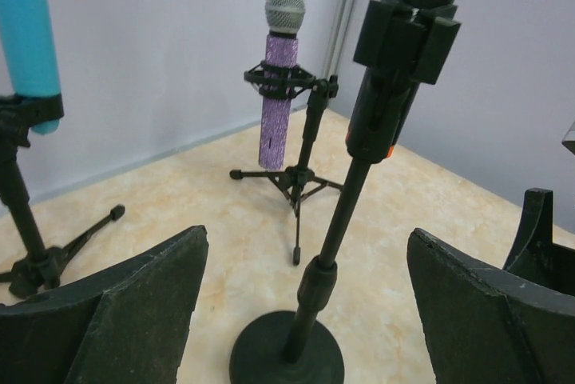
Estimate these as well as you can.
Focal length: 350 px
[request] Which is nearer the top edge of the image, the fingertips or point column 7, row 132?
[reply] Point column 7, row 132 is closer to the top edge than the fingertips.
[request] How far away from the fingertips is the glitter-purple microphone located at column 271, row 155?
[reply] Distance is 14.3 inches.
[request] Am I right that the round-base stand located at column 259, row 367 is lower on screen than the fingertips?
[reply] Yes.
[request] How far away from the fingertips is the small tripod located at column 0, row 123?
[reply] Distance is 9.5 inches.
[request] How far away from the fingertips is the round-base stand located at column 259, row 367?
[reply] Distance is 8.6 inches.
